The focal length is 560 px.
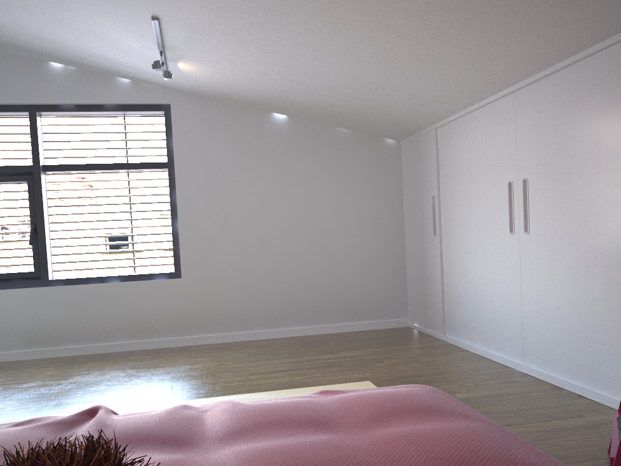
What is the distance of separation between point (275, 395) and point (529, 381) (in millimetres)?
1490

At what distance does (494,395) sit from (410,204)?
2.47 metres

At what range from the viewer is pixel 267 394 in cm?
322

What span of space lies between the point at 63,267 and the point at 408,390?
13.5 feet

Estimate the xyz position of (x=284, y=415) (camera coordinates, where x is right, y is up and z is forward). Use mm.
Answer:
(-65, -453, 1371)

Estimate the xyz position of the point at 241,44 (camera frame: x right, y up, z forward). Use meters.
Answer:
(-0.43, 1.18, 3.60)

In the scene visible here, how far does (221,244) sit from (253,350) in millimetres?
1025

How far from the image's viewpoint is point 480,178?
3.96 m

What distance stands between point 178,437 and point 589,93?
2.60 m

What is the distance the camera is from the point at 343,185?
5.25m

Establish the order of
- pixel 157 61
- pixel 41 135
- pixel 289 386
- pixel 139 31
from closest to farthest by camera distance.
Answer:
pixel 289 386 < pixel 139 31 < pixel 157 61 < pixel 41 135

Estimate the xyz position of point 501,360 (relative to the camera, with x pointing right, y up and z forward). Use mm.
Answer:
(1269, -846, 3694)

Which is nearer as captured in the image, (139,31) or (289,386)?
(289,386)

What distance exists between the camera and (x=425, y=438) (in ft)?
3.85

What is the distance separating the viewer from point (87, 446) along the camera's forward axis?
0.39m

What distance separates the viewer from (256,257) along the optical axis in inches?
200

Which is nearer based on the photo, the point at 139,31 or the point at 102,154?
the point at 139,31

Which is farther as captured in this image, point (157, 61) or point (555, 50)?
point (157, 61)

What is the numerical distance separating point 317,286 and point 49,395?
2.47m

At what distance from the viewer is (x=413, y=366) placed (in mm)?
3762

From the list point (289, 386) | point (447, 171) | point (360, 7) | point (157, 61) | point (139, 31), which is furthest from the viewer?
point (447, 171)

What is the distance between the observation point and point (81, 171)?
16.3 ft

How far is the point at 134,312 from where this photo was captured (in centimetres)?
486
